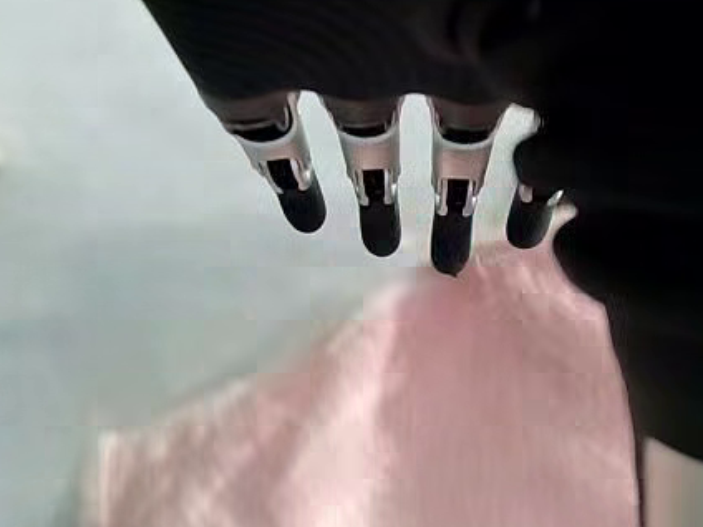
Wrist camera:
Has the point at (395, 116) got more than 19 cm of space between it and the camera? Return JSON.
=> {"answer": false}
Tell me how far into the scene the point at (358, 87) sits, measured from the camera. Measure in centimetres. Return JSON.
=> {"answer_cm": 8}
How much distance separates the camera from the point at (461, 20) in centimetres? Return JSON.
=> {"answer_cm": 6}
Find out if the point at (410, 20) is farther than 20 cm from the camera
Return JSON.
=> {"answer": false}
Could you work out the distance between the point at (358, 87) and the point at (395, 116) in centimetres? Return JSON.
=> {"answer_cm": 5}
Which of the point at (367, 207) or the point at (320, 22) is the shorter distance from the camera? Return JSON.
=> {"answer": "point at (320, 22)"}
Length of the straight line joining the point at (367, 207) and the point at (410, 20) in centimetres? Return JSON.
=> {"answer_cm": 11}
